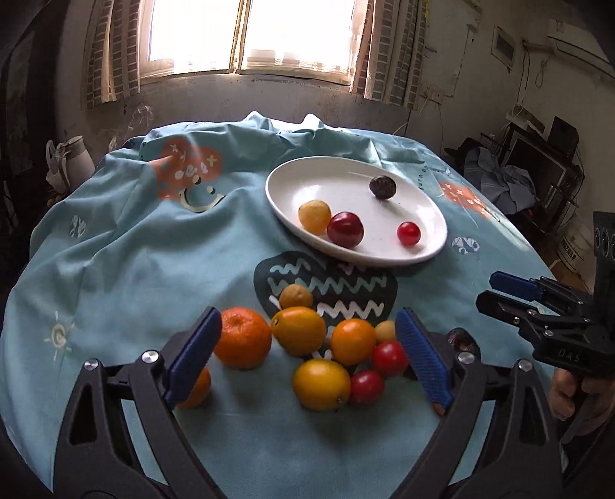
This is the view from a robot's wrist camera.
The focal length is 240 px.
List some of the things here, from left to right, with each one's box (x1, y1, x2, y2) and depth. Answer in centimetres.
1. white oval plate: [265, 157, 447, 267]; 38.4 cm
2. yellow round fruit: [271, 307, 326, 357]; 16.0 cm
3. yellow round fruit: [278, 284, 313, 309]; 19.3 cm
4. yellow round fruit: [293, 359, 351, 411]; 12.7 cm
5. yellow round fruit: [298, 200, 332, 235]; 25.8 cm
6. red cherry tomato: [327, 212, 364, 248]; 24.3 cm
7. yellow round fruit: [330, 319, 377, 366]; 16.2 cm
8. red cherry tomato: [349, 370, 384, 405]; 13.7 cm
9. dark dried date: [369, 175, 397, 200]; 35.0 cm
10. red cherry tomato: [372, 340, 409, 377]; 14.8 cm
11. yellow round fruit: [375, 320, 396, 344]; 17.9 cm
12. red cherry tomato: [397, 222, 421, 247]; 27.0 cm

